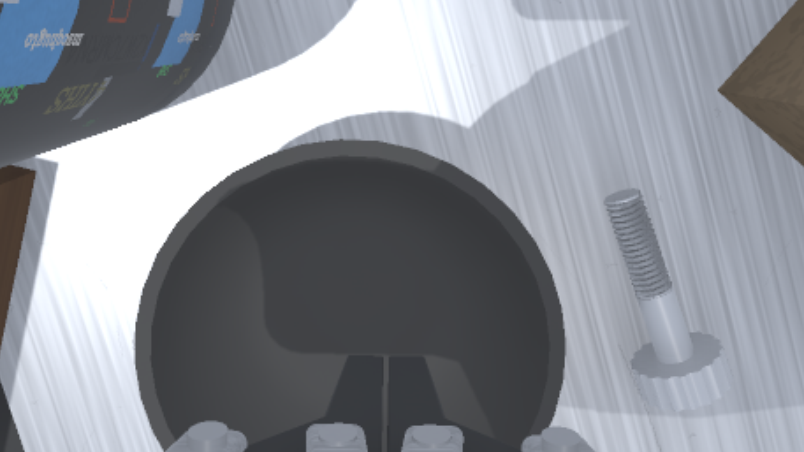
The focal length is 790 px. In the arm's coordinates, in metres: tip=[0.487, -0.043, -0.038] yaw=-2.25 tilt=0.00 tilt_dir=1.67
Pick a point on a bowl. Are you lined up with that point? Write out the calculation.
Bowl: at (343, 287)
Where the gripper would land: (387, 297)
Error right in the image ≈ -0.010 m
Error up in the image ≈ 0.002 m
Image right, in the arm's axes = (cos(yaw), sin(yaw)) = (cos(-2.25), sin(-2.25)) = (-0.628, -0.778)
Image up, in the arm's axes = (-sin(yaw), cos(yaw)) = (0.778, -0.628)
Move = error right * image right + error up * image up = -0.010 * (-0.628, -0.778) + 0.002 * (0.778, -0.628) = (0.008, 0.007) m
Goal = tip + move = (0.487, -0.043) + (0.008, 0.007) = (0.495, -0.036) m
Length of the move = sqrt(0.008^2 + 0.007^2) = 0.011 m
Lined up (within 0.02 m)? 0.011 < 0.02, so yes
